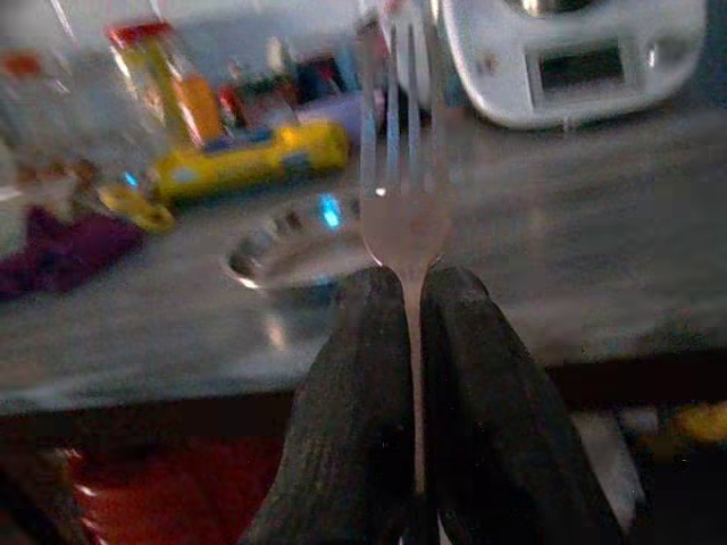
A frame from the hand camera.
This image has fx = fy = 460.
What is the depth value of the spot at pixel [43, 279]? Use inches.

17.5

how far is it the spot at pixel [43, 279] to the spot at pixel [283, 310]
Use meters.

0.283

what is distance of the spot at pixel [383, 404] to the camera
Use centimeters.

6.1

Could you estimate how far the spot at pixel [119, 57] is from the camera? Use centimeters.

77.6

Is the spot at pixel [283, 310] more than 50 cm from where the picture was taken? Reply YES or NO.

NO

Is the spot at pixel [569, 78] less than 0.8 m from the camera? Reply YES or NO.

YES

